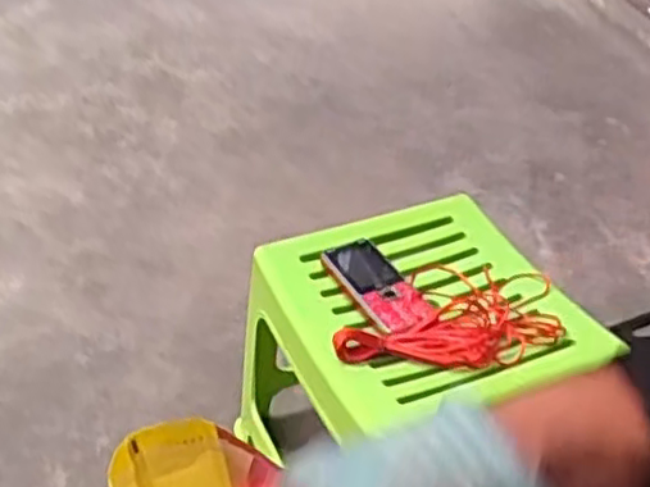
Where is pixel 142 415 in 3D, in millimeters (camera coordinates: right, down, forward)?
(-214, 203, 1002)

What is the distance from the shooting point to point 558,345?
0.704 metres

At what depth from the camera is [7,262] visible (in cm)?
120.2

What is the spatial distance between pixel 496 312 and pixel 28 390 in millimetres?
591

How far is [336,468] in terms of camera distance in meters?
0.297

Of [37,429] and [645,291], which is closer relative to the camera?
[37,429]

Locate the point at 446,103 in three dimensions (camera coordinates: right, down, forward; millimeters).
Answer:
(206, -238, 1426)

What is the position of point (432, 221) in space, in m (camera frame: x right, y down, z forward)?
(0.107, -0.022, 0.836)

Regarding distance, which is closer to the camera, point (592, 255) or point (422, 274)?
point (422, 274)

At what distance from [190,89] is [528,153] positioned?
625mm

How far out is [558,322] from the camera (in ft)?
2.379

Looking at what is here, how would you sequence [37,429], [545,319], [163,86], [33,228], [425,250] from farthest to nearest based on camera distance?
[163,86]
[33,228]
[37,429]
[425,250]
[545,319]

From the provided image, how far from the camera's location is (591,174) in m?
1.288

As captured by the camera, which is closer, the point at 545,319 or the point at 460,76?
the point at 545,319

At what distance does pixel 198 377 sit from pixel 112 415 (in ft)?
0.384

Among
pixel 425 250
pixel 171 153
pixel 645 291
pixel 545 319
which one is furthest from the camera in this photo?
pixel 171 153

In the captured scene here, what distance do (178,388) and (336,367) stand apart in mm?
408

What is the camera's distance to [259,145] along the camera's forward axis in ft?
4.664

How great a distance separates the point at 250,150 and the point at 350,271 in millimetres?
678

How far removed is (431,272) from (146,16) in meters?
1.194

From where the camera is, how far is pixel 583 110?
1373mm

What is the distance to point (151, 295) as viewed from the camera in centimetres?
115.1

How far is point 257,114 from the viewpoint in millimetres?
1494
